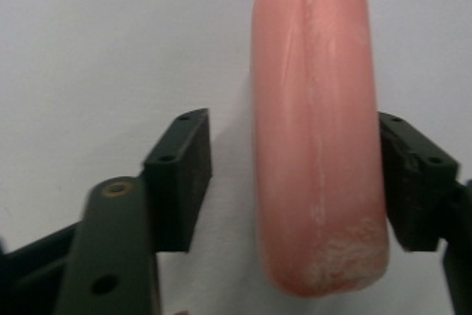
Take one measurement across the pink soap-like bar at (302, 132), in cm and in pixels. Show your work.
Physical size ≈ 2.8 cm
Endpoints: (254, 137), (377, 126)
Size in the image = √((377 - 254)² + (137 - 126)²) = 123 px
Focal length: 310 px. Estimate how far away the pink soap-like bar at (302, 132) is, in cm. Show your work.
Depth = focal length · physical size / size in the image = 310 · 2.8 / 123 = 7.1 cm
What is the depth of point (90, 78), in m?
0.122
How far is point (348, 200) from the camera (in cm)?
6.7
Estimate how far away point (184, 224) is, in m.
0.076
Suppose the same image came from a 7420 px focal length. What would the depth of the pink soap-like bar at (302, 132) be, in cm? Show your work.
Depth = focal length · physical size / size in the image = 7420 · 2.8 / 123 = 168.9 cm
